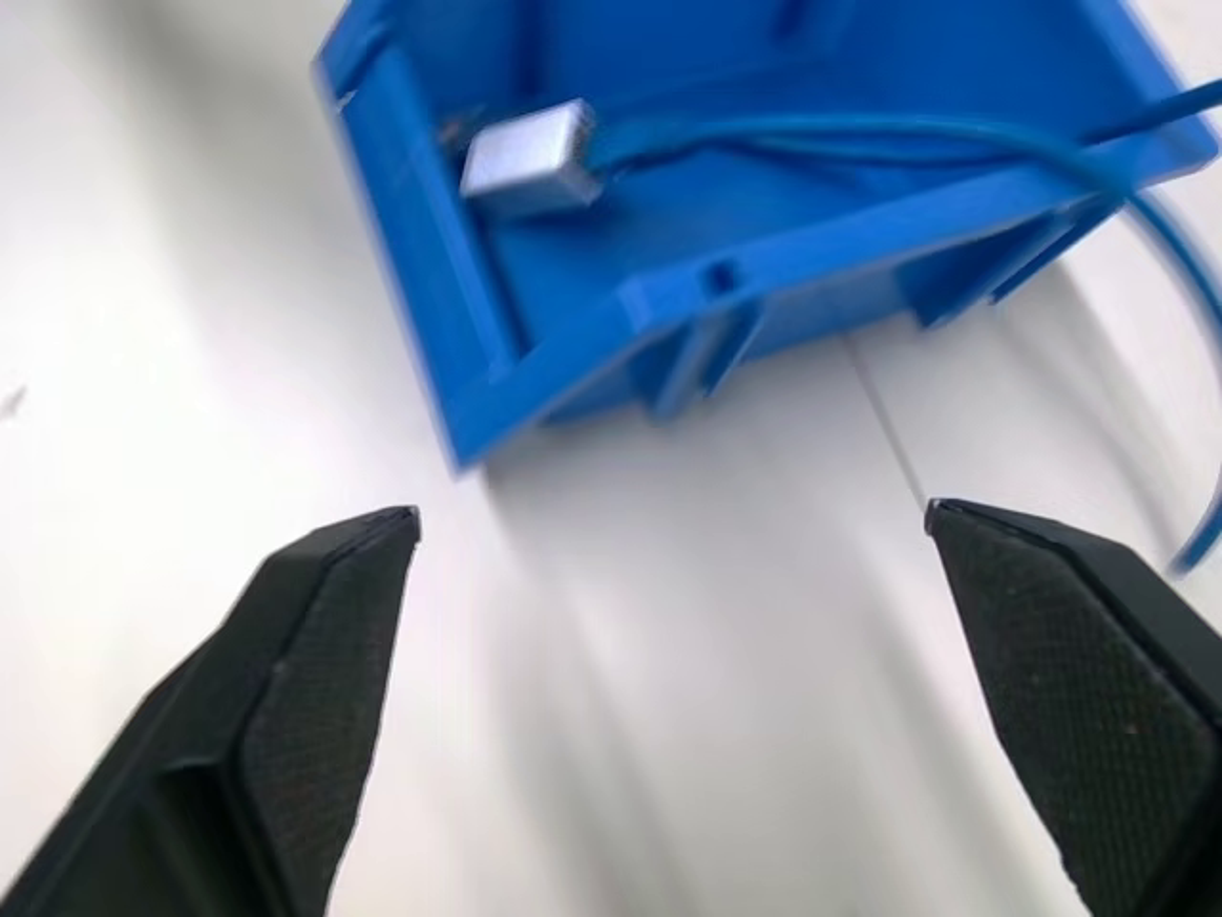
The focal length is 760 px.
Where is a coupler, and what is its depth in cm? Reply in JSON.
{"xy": [535, 163], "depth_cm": 20.3}
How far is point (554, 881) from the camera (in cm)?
17.6
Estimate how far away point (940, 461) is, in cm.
22.6
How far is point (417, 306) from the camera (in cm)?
18.3
